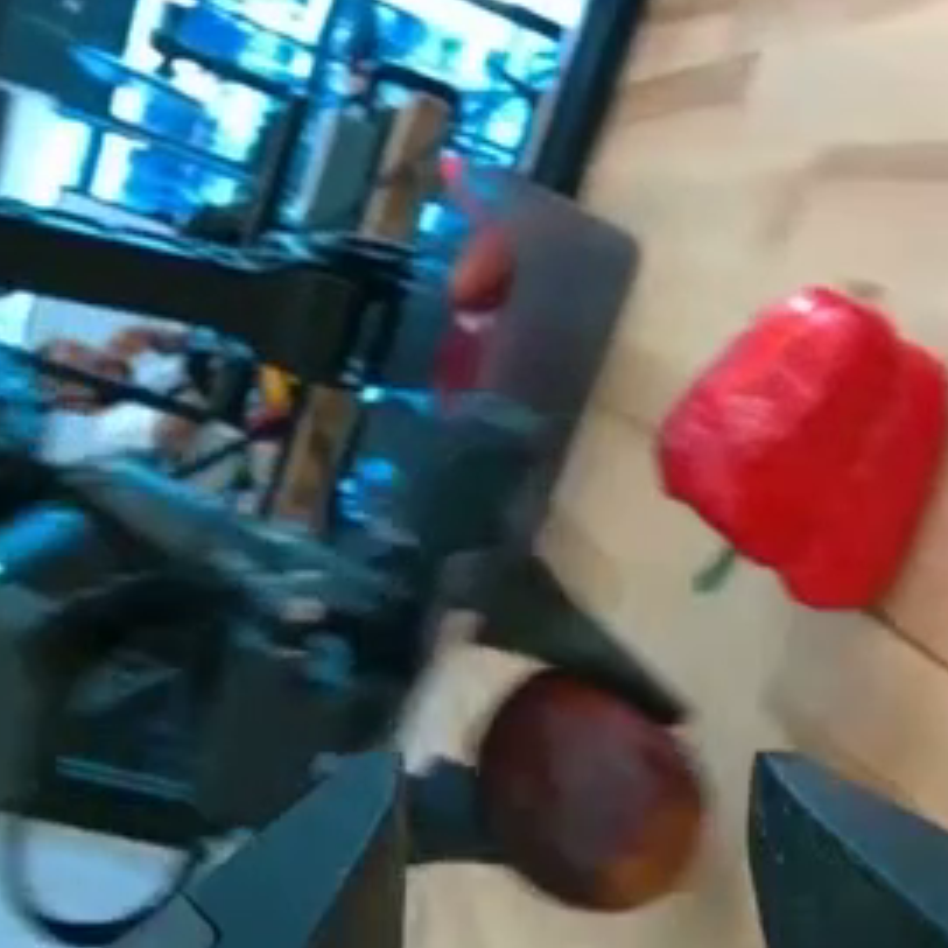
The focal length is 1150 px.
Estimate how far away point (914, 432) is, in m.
0.292
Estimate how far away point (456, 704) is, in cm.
65.7
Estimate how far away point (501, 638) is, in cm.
33.5
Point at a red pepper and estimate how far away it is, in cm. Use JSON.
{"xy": [802, 435], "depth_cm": 28.7}
